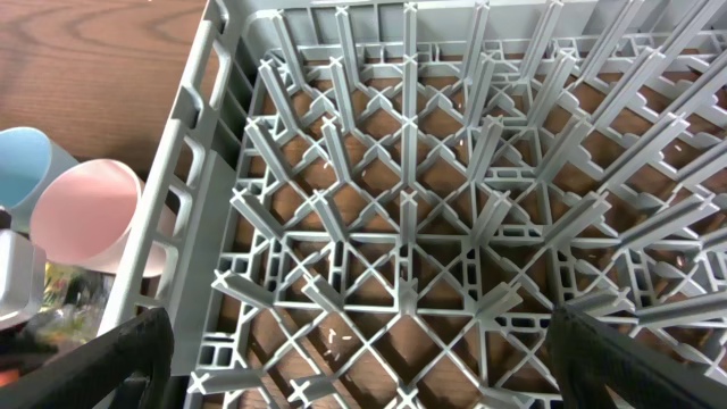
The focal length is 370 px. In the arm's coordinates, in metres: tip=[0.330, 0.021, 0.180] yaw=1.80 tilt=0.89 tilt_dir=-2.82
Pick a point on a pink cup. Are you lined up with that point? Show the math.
Pink cup: at (86, 205)
Spot straight below the gripper: (389, 365)
Gap right in the image: about -0.199 m
Gap up in the image: about 0.095 m
Image right, in the arm's axes = (cos(yaw), sin(yaw)) = (cos(1.80), sin(1.80)) = (-0.227, 0.974)
Image up, in the arm's axes = (-sin(yaw), cos(yaw)) = (-0.974, -0.227)
Move = gap right * image right + gap up * image up = -0.199 * (-0.227, 0.974) + 0.095 * (-0.974, -0.227) = (-0.047, -0.215) m
Goal = tip + move = (0.330, 0.021) + (-0.047, -0.215) = (0.283, -0.194) m
Distance to move = sqrt((-0.047)^2 + (-0.215)^2) = 0.220 m
Lined up (within 0.02 m)? 0.220 >= 0.02, so no
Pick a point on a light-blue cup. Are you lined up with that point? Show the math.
Light-blue cup: at (34, 159)
Spot straight below the gripper: (389, 365)
Gap right in the image: about -0.278 m
Gap up in the image: about 0.147 m
Image right, in the arm's axes = (cos(yaw), sin(yaw)) = (cos(1.80), sin(1.80)) = (-0.227, 0.974)
Image up, in the arm's axes = (-sin(yaw), cos(yaw)) = (-0.974, -0.227)
Move = gap right * image right + gap up * image up = -0.278 * (-0.227, 0.974) + 0.147 * (-0.974, -0.227) = (-0.080, -0.304) m
Goal = tip + move = (0.330, 0.021) + (-0.080, -0.304) = (0.250, -0.283) m
Distance to move = sqrt((-0.080)^2 + (-0.304)^2) = 0.314 m
Lined up (within 0.02 m)? 0.314 >= 0.02, so no
